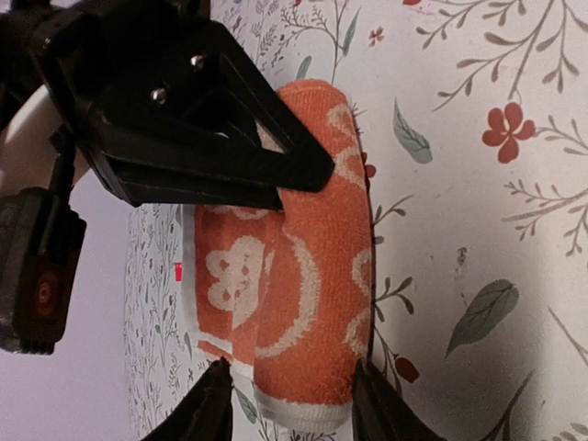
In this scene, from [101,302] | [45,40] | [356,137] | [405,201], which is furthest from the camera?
[101,302]

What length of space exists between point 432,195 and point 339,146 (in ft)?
0.131

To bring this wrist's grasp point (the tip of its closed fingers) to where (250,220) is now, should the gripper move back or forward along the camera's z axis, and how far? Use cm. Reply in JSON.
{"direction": "forward", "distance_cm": 7.0}

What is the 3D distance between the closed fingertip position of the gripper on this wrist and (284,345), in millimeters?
11

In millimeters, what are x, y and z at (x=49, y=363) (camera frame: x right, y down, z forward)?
(-462, 280, 428)

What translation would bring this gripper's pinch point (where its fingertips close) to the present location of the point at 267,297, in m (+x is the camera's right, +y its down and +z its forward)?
(-0.009, -0.023, 0.014)

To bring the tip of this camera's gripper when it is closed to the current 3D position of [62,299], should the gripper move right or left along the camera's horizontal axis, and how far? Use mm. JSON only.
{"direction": "left", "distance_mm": 85}

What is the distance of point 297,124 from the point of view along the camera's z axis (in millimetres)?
111

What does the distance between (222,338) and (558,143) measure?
0.597ft

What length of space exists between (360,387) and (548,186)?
80mm

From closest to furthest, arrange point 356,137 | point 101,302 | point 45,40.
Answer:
1. point 45,40
2. point 356,137
3. point 101,302

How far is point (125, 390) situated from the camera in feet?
1.670

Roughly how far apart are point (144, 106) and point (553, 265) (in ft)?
0.428

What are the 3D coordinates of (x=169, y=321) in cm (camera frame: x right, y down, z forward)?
(-12.9, 11.0, 30.1)

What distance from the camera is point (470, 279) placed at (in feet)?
0.277

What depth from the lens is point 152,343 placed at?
0.352m

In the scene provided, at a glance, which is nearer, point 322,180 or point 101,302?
point 322,180

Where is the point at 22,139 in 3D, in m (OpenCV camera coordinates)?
(-0.105, -0.030, 0.089)

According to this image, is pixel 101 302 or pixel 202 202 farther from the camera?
pixel 101 302

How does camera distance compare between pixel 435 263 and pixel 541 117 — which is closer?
pixel 541 117

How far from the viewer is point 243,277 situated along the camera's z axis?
163 millimetres

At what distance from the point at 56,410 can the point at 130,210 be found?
0.448 metres

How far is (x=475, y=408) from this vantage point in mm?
73

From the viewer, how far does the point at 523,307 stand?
7.0 cm

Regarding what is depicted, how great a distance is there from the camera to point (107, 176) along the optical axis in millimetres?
121

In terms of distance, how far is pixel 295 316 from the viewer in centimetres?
9.6

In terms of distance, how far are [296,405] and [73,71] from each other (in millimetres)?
131
